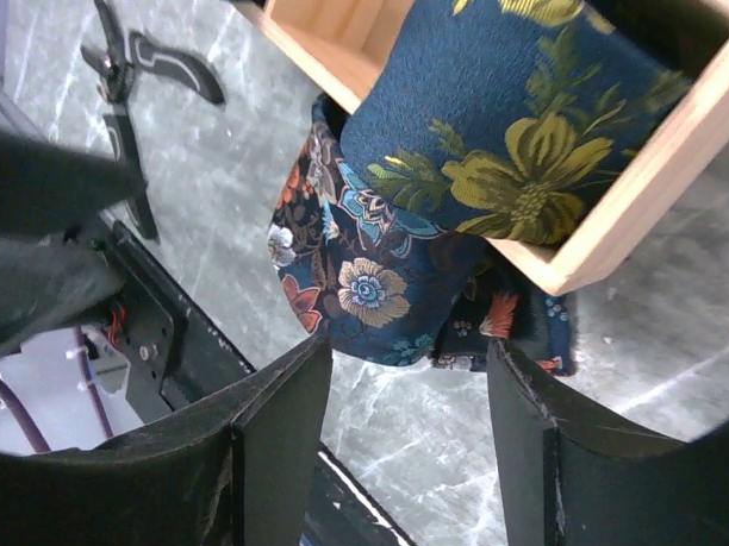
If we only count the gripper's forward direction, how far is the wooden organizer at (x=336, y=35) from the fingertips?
136 millimeters.
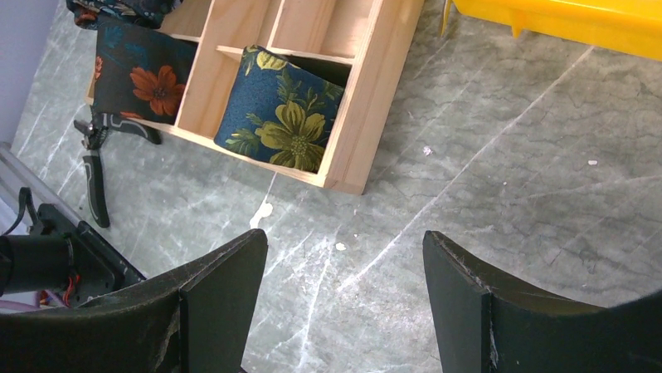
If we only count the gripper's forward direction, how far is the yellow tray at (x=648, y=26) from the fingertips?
69 millimeters.
